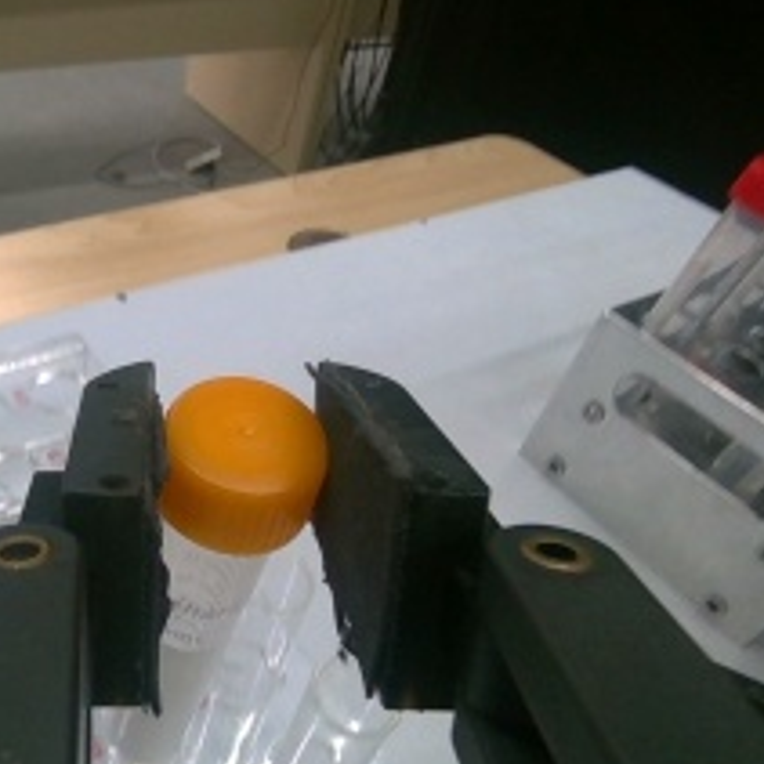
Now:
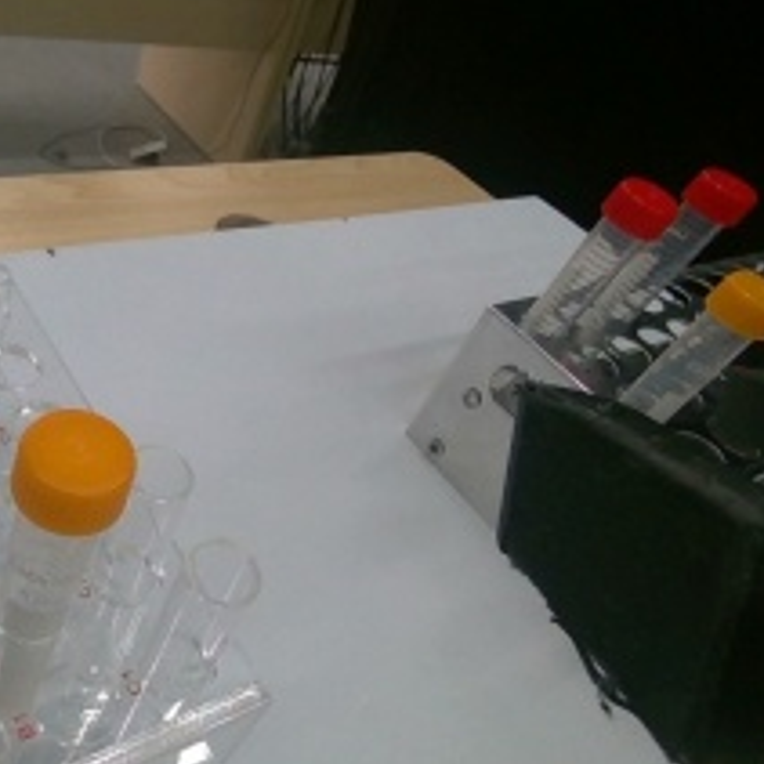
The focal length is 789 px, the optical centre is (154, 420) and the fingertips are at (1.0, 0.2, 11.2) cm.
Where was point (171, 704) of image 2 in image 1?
out of view
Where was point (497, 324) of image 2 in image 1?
[616, 330]
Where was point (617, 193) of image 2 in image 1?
[748, 175]
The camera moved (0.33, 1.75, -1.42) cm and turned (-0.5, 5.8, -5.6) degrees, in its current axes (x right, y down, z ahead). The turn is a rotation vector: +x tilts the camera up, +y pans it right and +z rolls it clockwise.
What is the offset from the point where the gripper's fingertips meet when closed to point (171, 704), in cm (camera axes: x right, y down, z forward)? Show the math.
Match in image 1: out of view, so can't triangulate
Depth ≈ 16.3 cm
Right of the camera = (x − centre x) × depth / focal length = (171 − 154) × 16.3 / 789 = 0.4 cm
Down from the camera = (y − centre y) × depth / focal length = (704 − 420) × 16.3 / 789 = 5.9 cm
Offset = (right, down, depth) − fingertips = (0.4, 5.9, 16.3) − (1.0, 0.2, 11.2) = (-0.6, 5.7, 5.1) cm
Between the fingers? no
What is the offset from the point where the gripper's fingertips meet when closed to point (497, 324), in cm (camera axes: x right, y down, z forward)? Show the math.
Match in image 1: (616, 330)
Lens distortion: small
With the camera's turn undone = (616, 330) rotated by (0.5, -5.8, 5.6) degrees = (521, 367)
Disparity in y = 367 − 324 = 43 px
Pixels from centre = 367 − 420 = -53 px
Depth = (focal length × move down − pixels from centre × move ahead) / disparity = (789 × 1.75 − (-53) × (-1.42)) / 43 = (1380.75 − 75.26) / 43 = 1305.49 / 43 = 30.4 cm
Right of the camera = (x − centre x) × depth / focal length = (497 − 154) × 30.4 / 789 = 13.2 cm
Down from the camera = (y − centre y) × depth / focal length = (324 − 420) × 30.4 / 789 = -3.7 cm
Offset = (right, down, depth) − fingertips = (13.2, -3.7, 30.4) − (1.0, 0.2, 11.2) = (12.2, -3.9, 19.2) cm
Between the fingers? no
